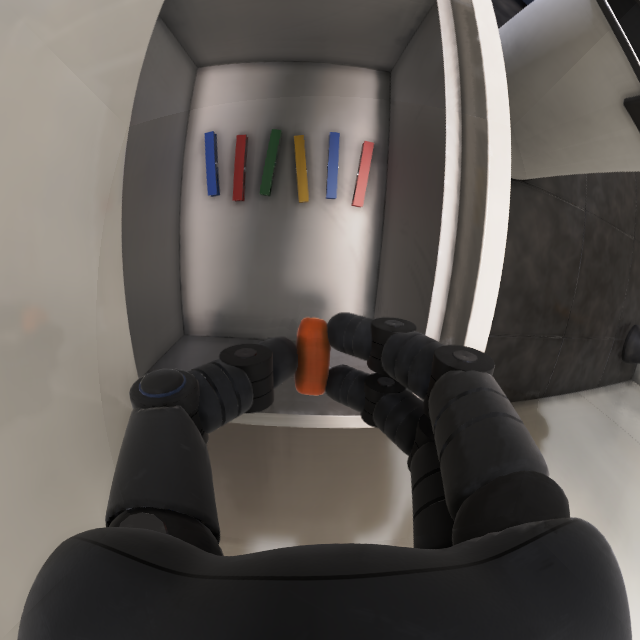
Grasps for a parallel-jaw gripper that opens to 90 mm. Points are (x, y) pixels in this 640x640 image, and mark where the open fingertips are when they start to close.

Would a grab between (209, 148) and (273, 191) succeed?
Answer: No

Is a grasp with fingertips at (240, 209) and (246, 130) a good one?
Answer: Yes

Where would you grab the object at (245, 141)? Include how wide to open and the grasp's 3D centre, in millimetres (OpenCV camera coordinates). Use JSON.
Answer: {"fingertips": [[226, 169], [257, 168]], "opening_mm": 34, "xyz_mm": [-82, -159, 263]}

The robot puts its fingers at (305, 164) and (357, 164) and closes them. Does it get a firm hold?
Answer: No

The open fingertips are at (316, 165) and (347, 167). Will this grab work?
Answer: Yes

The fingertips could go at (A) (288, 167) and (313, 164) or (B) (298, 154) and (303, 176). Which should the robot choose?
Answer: A

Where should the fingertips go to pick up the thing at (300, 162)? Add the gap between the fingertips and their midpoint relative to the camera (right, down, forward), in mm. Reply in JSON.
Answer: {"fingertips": [[285, 170], [316, 167]], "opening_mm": 33, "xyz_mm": [-20, -157, 267]}

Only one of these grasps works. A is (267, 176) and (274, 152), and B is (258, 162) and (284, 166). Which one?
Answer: B

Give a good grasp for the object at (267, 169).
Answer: [[255, 162], [286, 165]]

